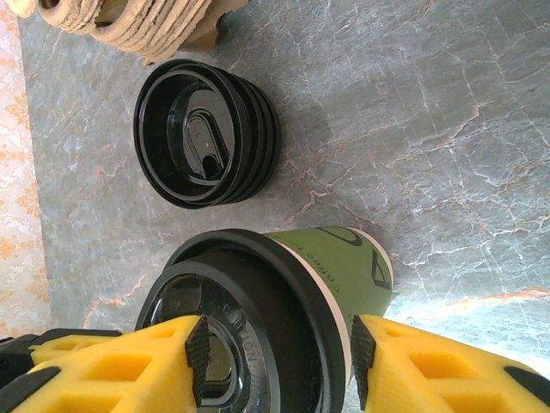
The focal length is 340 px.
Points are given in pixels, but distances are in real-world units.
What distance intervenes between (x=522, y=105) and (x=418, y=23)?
6.9 cm

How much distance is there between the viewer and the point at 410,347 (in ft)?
0.235

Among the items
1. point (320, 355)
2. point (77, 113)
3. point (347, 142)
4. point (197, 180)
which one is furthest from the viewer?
point (77, 113)

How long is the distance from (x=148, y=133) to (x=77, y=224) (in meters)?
0.263

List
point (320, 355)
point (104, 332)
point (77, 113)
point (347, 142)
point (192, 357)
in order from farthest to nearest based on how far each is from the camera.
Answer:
point (77, 113), point (347, 142), point (104, 332), point (320, 355), point (192, 357)

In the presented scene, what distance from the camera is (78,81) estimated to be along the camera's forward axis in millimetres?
383

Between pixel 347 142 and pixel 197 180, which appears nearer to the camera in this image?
pixel 347 142

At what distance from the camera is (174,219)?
31.2 cm

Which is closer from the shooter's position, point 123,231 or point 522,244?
point 522,244

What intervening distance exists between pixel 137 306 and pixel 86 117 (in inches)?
8.72

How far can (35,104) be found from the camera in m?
0.450

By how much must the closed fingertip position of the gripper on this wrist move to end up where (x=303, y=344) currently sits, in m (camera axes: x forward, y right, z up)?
(0.015, 0.008, -0.011)

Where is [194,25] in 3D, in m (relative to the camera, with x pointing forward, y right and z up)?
(0.204, -0.051, 0.109)

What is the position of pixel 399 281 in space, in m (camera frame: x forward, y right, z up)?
(0.201, 0.072, -0.047)

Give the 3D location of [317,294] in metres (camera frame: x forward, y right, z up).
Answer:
(0.115, 0.013, -0.031)

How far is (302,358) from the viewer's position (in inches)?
4.19

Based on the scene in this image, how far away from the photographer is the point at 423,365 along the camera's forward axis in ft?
0.234

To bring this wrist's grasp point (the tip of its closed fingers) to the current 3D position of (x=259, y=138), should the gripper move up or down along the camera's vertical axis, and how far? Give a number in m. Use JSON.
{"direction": "up", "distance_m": 0.074}

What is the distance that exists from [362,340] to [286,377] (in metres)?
0.031

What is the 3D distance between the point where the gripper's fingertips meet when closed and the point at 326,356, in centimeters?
2.4

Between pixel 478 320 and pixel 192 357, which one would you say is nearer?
pixel 192 357

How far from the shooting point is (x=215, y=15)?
22.6 centimetres

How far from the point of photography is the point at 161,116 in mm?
225

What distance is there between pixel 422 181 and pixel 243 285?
5.03 inches

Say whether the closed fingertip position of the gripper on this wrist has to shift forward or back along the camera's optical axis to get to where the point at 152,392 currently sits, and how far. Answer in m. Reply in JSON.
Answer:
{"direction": "back", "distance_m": 0.035}

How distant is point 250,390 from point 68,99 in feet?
1.388

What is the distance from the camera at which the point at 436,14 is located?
0.176 m
